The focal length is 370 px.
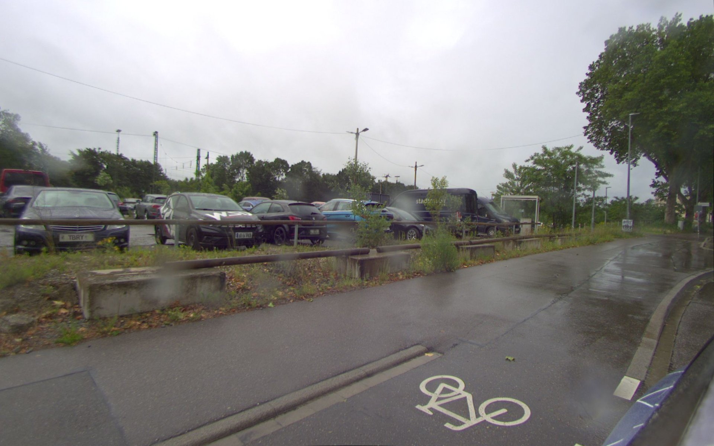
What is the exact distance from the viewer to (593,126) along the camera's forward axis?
50.6 meters

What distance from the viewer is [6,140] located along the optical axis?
7622 centimetres

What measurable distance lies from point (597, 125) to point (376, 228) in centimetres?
5017

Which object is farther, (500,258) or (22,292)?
(500,258)

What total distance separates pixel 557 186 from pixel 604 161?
3.60m

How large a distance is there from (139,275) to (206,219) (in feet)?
13.9

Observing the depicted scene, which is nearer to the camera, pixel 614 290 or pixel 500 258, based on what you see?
pixel 614 290

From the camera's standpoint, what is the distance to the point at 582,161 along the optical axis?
87.4ft

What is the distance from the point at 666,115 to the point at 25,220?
48123 millimetres

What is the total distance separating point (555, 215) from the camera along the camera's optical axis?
2858 cm

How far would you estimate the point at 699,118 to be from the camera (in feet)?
114

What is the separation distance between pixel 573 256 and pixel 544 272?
398 cm

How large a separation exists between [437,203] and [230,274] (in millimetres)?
9540

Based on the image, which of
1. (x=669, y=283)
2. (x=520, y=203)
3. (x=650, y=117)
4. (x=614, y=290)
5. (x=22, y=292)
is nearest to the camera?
(x=22, y=292)

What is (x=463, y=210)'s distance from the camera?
16.5m

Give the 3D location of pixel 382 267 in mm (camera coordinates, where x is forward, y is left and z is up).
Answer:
(7361, -606, -925)

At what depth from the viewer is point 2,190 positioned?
1794cm

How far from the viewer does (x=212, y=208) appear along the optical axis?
9411 millimetres

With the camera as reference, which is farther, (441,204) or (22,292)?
(441,204)

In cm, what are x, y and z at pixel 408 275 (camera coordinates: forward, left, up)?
(749, -115, -110)

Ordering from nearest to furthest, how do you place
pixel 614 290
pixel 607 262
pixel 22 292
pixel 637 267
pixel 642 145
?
1. pixel 22 292
2. pixel 614 290
3. pixel 637 267
4. pixel 607 262
5. pixel 642 145

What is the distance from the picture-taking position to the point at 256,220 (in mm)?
8702

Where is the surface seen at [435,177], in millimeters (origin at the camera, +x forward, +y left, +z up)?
(13727, -3091, 1466)
